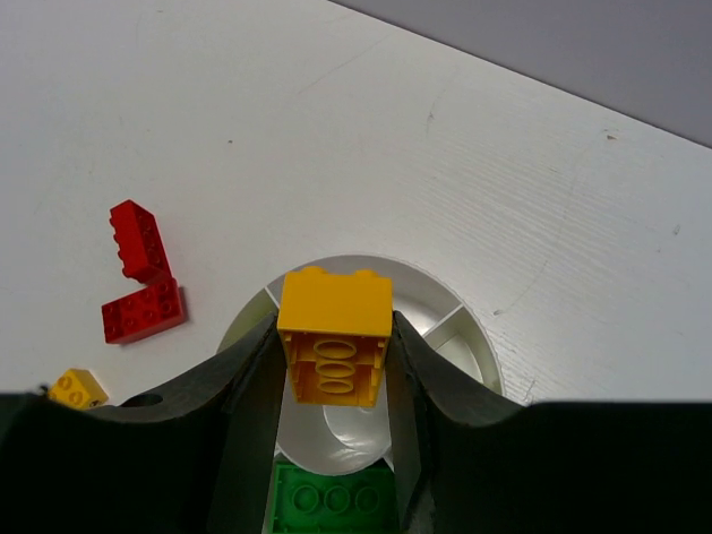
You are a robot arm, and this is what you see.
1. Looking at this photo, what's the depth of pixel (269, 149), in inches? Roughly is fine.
Depth: 15 inches.
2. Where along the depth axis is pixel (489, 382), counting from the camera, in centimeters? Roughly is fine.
Depth: 20 centimeters.
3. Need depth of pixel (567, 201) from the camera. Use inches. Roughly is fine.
Looks like 12 inches.
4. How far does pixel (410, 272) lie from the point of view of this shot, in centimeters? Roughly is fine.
It's 23 centimeters away.
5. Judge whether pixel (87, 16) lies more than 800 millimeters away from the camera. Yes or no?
No.
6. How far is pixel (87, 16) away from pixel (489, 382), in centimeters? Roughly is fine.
It's about 56 centimeters.
